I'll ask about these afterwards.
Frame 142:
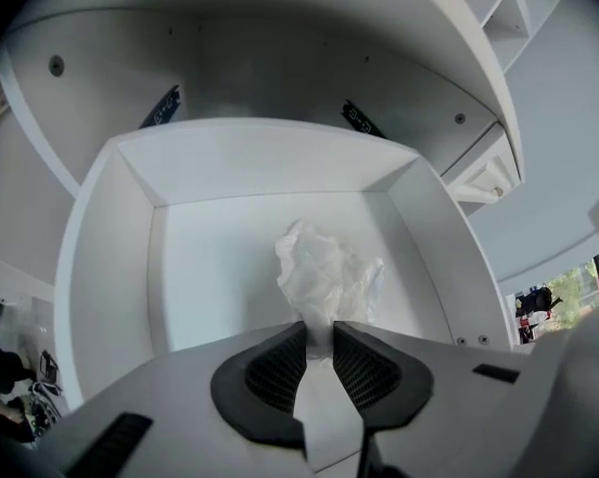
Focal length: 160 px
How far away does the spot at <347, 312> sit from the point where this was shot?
roughly 109 mm
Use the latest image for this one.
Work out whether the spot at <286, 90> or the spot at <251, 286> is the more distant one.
the spot at <286, 90>
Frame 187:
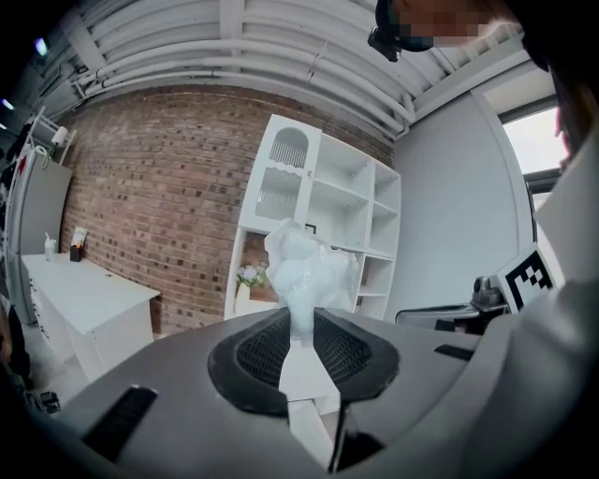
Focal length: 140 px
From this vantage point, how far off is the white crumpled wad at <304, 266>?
roughly 110 mm
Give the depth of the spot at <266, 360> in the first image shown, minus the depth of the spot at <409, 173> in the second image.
-1004 mm
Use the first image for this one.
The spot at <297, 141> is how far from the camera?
roughly 163 mm
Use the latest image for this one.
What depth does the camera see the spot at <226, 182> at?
roughly 817 mm
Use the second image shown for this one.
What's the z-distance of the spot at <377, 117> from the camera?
roughly 914 mm
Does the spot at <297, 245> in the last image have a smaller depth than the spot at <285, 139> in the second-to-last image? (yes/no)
yes
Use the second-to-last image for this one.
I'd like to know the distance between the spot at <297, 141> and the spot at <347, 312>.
roughly 172 mm
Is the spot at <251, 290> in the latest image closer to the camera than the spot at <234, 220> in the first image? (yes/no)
no
